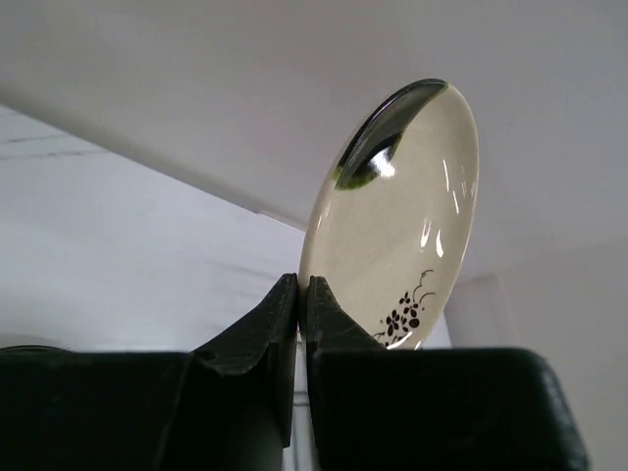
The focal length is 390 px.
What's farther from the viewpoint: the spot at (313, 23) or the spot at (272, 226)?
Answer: spot at (272, 226)
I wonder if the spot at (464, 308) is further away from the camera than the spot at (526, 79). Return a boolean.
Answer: true
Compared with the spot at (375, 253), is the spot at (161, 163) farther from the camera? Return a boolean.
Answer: true
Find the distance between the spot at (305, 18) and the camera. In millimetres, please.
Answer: 309
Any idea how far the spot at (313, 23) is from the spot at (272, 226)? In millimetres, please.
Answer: 315
